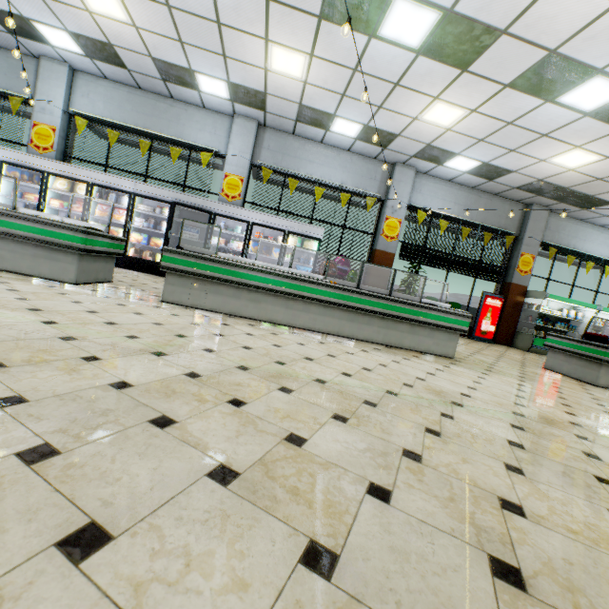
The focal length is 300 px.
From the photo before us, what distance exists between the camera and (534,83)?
211 inches

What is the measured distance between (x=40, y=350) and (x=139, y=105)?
9.58 m

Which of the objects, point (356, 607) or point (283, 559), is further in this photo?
point (283, 559)

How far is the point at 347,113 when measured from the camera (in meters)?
7.57

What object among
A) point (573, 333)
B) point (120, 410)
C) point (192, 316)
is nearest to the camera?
point (120, 410)

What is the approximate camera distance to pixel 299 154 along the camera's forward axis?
372 inches

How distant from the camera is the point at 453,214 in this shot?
10.4 meters

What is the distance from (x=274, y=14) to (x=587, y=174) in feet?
27.8

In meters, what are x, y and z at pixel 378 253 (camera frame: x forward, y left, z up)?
(9.89, -2.40, 1.65)

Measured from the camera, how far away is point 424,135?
25.5 ft

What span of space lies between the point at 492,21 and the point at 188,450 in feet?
21.4

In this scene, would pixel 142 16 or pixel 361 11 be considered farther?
pixel 142 16

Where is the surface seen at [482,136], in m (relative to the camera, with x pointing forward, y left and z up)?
(7.27, -4.26, 4.01)

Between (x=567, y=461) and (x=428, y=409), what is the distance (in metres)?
0.85

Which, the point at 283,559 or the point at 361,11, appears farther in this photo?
the point at 361,11

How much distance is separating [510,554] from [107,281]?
586 cm

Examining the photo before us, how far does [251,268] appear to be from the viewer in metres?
4.46

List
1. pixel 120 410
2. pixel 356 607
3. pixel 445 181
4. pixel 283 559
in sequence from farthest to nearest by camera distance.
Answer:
pixel 445 181 → pixel 120 410 → pixel 283 559 → pixel 356 607

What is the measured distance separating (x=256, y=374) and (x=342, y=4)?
5.74 metres

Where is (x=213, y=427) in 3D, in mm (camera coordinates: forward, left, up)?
(1440, 430, -583)

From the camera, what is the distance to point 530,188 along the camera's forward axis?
30.9ft

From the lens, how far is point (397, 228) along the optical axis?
988 cm

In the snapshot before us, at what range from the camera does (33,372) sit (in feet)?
5.19
